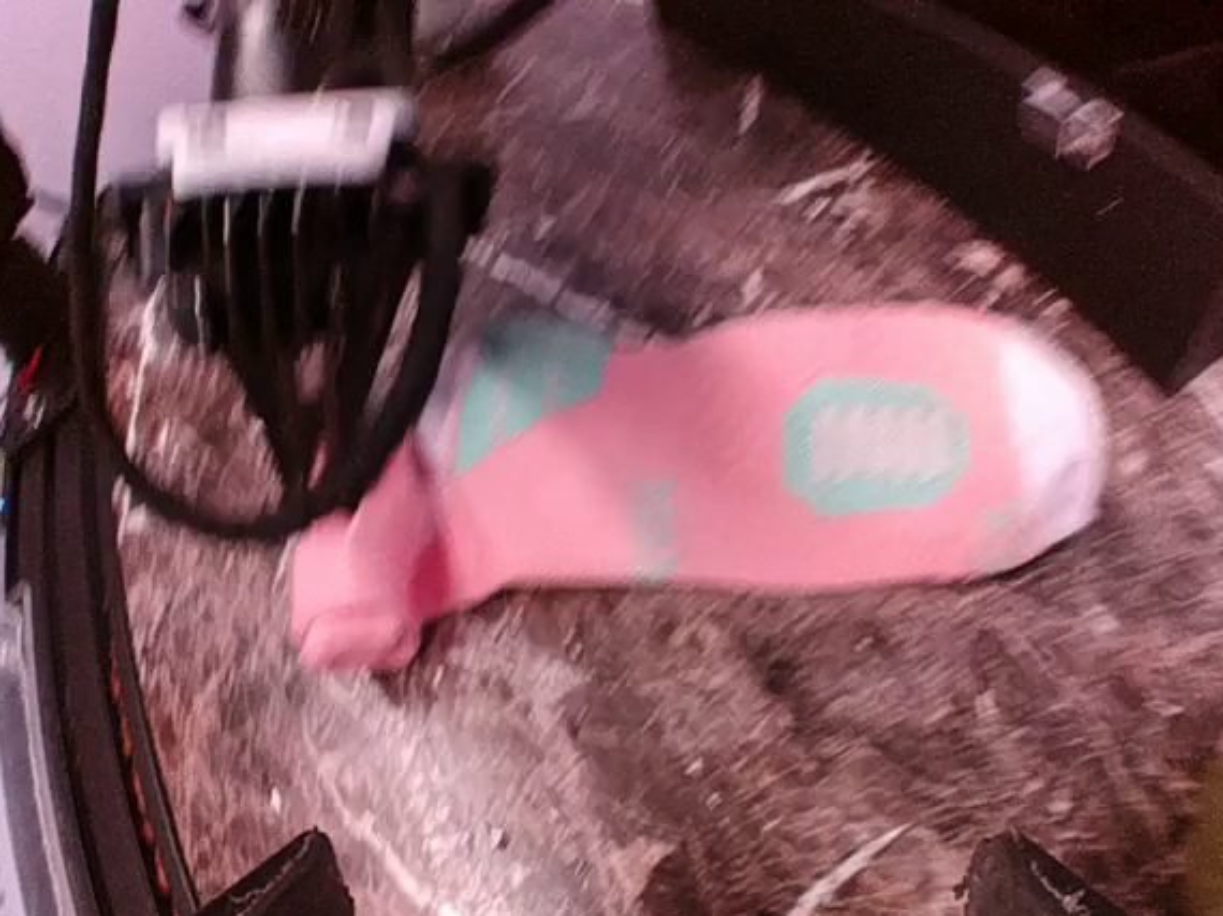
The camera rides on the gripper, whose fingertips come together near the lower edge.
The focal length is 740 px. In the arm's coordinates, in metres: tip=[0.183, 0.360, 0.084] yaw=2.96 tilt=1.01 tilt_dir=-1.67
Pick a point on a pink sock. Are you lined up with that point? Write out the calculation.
Pink sock: pixel (846, 449)
Where the gripper would land if it went straight down: (705, 902)
Gap right in the image ≈ 0.043 m
Gap up in the image ≈ 0.113 m
Image right, in the arm's axes = (cos(yaw), sin(yaw)) = (cos(2.96), sin(2.96)) = (-0.984, 0.181)
Image up, in the arm's axes = (-sin(yaw), cos(yaw)) = (-0.181, -0.984)
Move = gap right × image right + gap up × image up = 0.043 × (-0.984, 0.181) + 0.113 × (-0.181, -0.984) = (-0.063, -0.103) m
New position = tip + move = (0.183, 0.360) + (-0.063, -0.103) = (0.120, 0.257) m
Distance to move = √((-0.063)² + (-0.103)²) = 0.121 m
Lined up (within 0.02 m)? 0.121 ≥ 0.02, so no
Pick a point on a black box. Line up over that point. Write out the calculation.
Black box: pixel (1161, 151)
Where the gripper would land if it went straight down: (705, 902)
Gap right in the image ≈ 0.134 m
Gap up in the image ≈ 0.150 m
Image right, in the arm's axes = (cos(yaw), sin(yaw)) = (cos(2.96), sin(2.96)) = (-0.984, 0.181)
Image up, in the arm's axes = (-sin(yaw), cos(yaw)) = (-0.181, -0.984)
Move = gap right × image right + gap up × image up = 0.134 × (-0.984, 0.181) + 0.150 × (-0.181, -0.984) = (-0.159, -0.123) m
New position = tip + move = (0.183, 0.360) + (-0.159, -0.123) = (0.024, 0.237) m
Distance to move = √((-0.159)² + (-0.123)²) = 0.201 m
Lined up before the move (within 0.02 m)? 0.201 ≥ 0.02, so no
